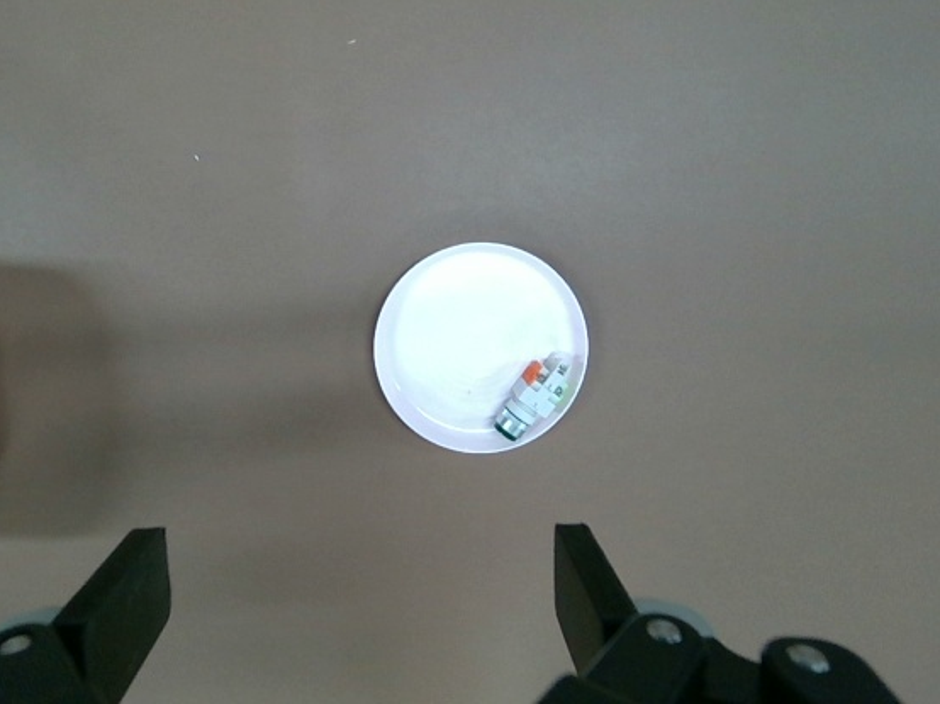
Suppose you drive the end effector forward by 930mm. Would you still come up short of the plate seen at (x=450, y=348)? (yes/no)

no

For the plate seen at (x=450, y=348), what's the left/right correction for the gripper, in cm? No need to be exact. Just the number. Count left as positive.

-6

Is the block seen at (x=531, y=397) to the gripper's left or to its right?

right

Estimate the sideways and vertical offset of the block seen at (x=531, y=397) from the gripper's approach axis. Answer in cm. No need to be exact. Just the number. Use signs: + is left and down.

-12, 7

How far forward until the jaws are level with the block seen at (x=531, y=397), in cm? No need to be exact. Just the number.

38

